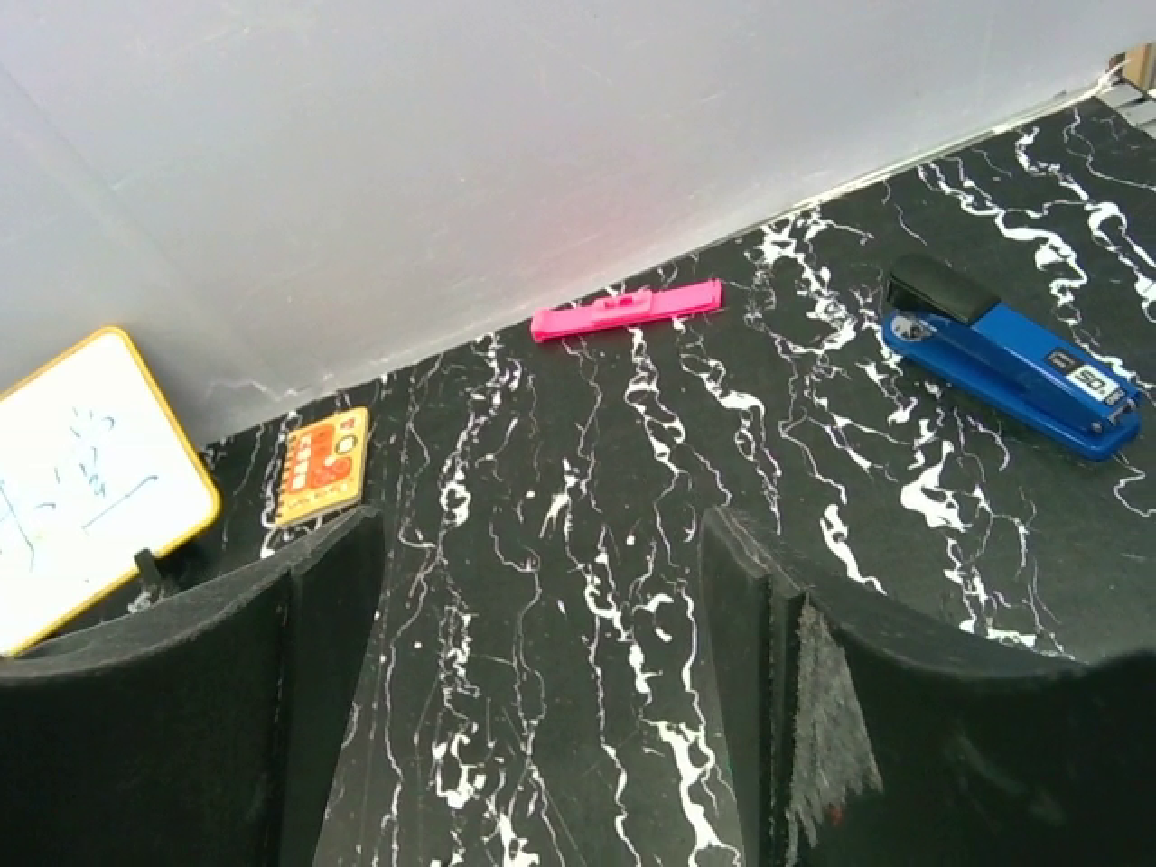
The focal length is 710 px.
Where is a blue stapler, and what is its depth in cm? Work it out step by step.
Pixel: (1003, 356)
Edges: (986, 400), (1032, 320)
Apparent size = sqrt((1032 - 986)^2 + (400 - 320)^2) = 92 px
Actual size: about 5.0 cm
Distance = focal length * actual size / apparent size = 710 * 5.0 / 92 = 38.6 cm
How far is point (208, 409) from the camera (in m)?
0.708
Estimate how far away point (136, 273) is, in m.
0.603
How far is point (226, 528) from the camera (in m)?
0.617
